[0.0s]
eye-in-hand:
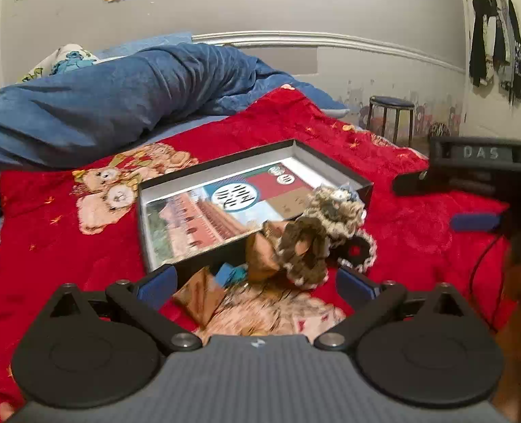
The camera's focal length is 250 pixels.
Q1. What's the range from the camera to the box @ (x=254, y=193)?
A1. about 16.0 inches

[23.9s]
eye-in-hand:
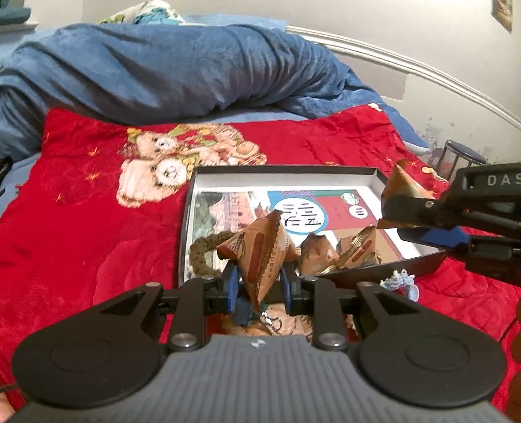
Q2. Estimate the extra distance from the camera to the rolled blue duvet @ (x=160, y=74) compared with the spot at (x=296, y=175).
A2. about 5.0 inches

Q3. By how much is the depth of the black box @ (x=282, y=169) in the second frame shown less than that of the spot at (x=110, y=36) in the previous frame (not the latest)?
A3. 18.0 inches

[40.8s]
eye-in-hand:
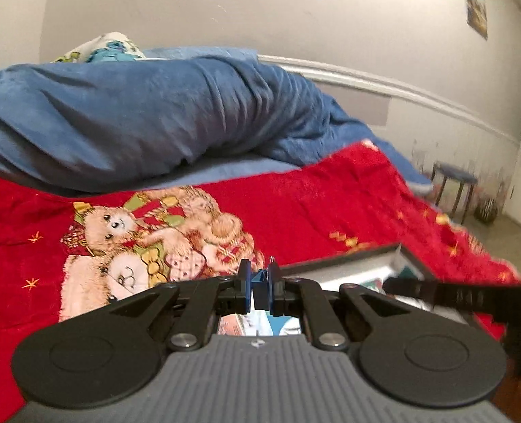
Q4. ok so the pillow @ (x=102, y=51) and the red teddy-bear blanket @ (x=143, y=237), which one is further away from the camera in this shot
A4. the pillow

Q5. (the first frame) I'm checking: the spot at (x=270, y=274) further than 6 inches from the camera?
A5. yes

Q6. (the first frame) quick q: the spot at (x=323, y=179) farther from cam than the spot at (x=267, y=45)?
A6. no

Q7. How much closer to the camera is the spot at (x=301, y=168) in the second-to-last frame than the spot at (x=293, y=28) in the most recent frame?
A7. 20.2 inches

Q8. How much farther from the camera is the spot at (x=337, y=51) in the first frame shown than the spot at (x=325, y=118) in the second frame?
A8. 23.5 inches

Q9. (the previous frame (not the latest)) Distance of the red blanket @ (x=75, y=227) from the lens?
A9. about 10.8 inches

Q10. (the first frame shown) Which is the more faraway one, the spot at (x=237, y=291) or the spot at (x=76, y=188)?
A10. the spot at (x=76, y=188)

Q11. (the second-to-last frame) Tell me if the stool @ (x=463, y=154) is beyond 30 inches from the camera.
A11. yes

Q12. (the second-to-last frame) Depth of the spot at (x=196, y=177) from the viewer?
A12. about 14.8 inches

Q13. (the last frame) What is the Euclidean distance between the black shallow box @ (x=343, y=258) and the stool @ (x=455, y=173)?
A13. about 50.7 inches

